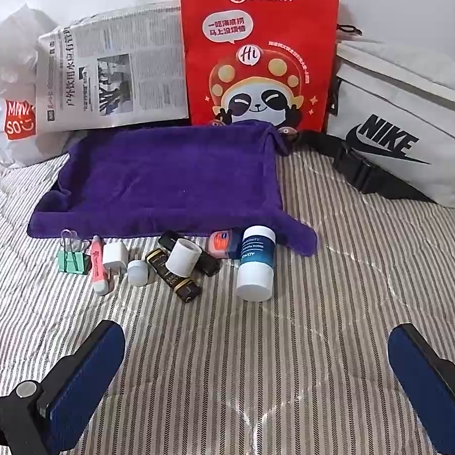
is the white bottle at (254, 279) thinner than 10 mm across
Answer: No.
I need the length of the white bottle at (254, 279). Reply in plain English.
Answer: I make the white bottle at (254, 279) about 80 mm.
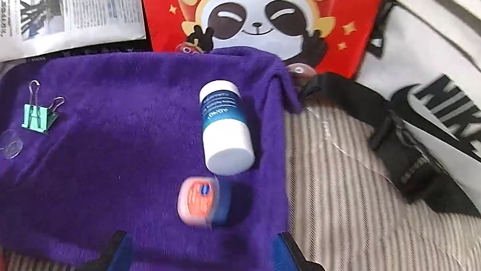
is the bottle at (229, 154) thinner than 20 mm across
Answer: No.
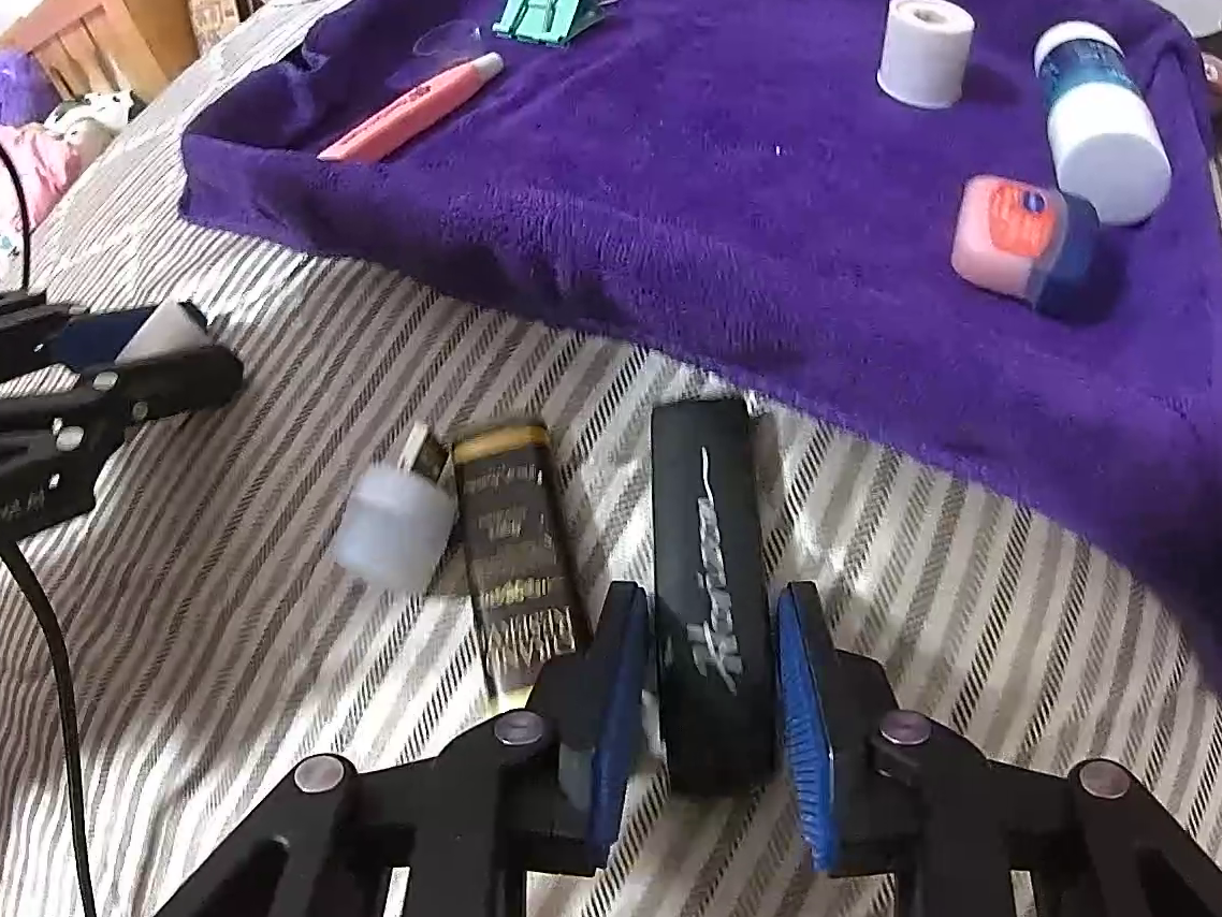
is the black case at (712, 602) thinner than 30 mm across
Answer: Yes.
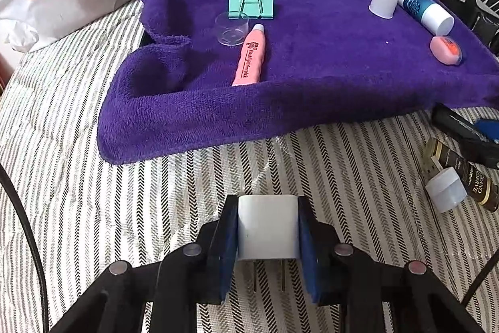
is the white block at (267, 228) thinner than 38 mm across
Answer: Yes.
